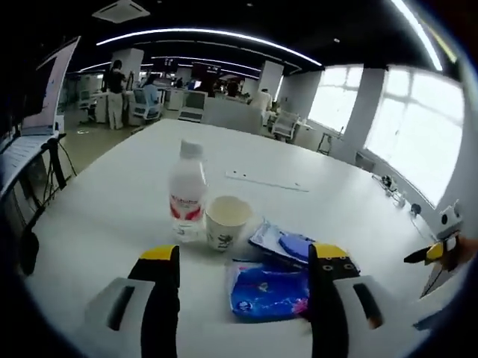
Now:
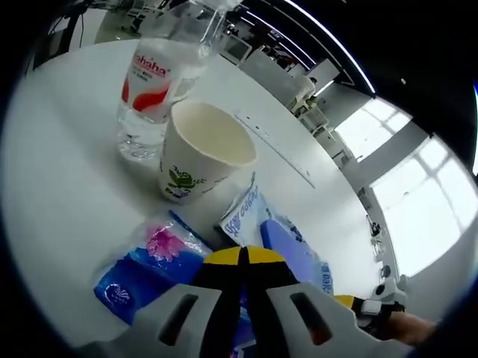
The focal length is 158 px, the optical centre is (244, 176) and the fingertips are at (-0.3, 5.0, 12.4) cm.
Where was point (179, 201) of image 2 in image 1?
[227, 248]
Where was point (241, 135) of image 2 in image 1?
[240, 203]
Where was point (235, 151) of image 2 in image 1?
[242, 213]
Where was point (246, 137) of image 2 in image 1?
[243, 203]
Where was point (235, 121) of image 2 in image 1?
[234, 197]
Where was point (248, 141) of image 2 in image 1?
[245, 204]
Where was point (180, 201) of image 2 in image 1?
[227, 248]
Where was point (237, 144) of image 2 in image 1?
[241, 210]
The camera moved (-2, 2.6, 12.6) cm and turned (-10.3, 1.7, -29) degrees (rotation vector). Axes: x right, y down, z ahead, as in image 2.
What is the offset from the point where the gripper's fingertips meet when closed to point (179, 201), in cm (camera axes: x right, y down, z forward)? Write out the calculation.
Match in image 1: (227, 248)
Lens distortion: too large to triangulate
Depth ~ 14.0 cm
Right of the camera ~ -6.2 cm
Down from the camera ~ 2.4 cm
Offset = (right, down, depth) - fingertips = (-6.2, 2.4, 14.0) - (-0.3, 5.0, 12.4) = (-5.9, -2.6, 1.6) cm
Would the fingertips close on that exact spot? no
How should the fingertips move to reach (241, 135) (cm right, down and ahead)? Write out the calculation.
Match in image 1: (240, 203)
Lens distortion: small
Corrected for the turn = (240, 203) rotated by (10.3, -1.7, 29) degrees = (230, 169)
Disparity in y = 169 - 135 = 34 px
Pixels from centre = 169 - 176 = -7 px
Depth = (focal length * move down - pixels from centre * move ahead) / disparity = (158 * 2.6 - (-7) * 12.6) / 34 = (410.8 - (-88.2)) / 34 = 499 / 34 = 14.7 cm
Right of the camera ~ -0.3 cm
Down from the camera ~ -4.0 cm
Offset = (right, down, depth) - fingertips = (-0.3, -4.0, 14.7) - (-0.3, 5.0, 12.4) = (0.0, -9.0, 2.3) cm
Would the fingertips close on that exact spot? no
